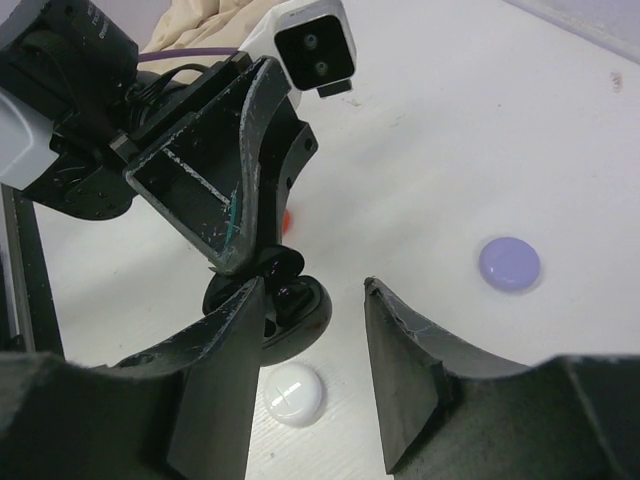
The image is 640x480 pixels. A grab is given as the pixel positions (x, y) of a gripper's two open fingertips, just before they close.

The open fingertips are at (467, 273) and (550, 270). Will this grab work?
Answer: Yes

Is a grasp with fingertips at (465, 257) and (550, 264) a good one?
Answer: Yes

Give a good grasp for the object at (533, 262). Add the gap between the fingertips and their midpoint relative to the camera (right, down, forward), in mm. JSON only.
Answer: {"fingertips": [[468, 251], [549, 284]], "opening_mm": 71, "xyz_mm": [167, 23, 347]}

